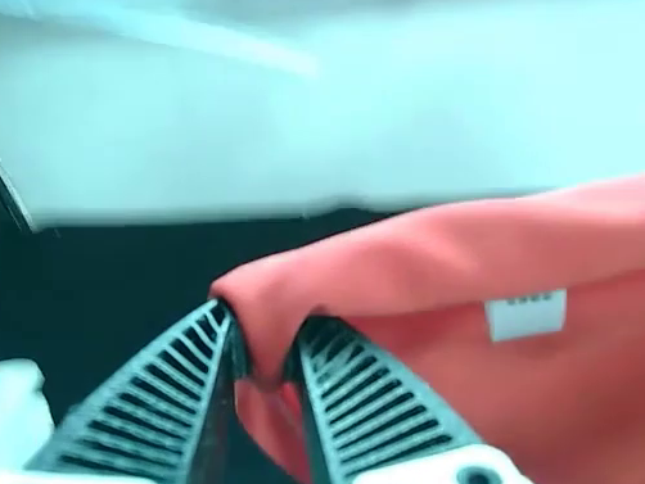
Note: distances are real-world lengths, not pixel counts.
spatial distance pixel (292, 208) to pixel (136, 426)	22 in.
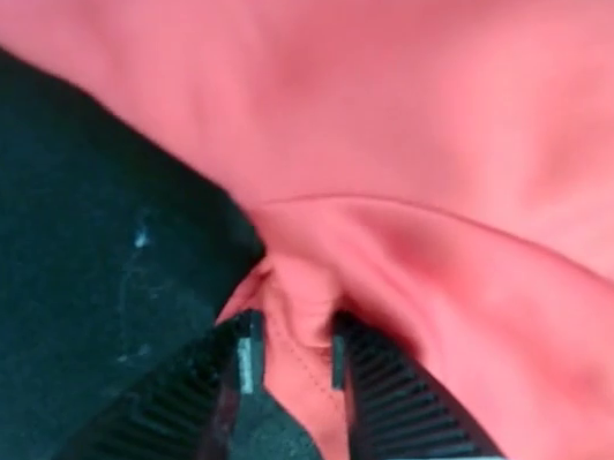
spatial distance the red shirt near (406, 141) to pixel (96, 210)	3 in.
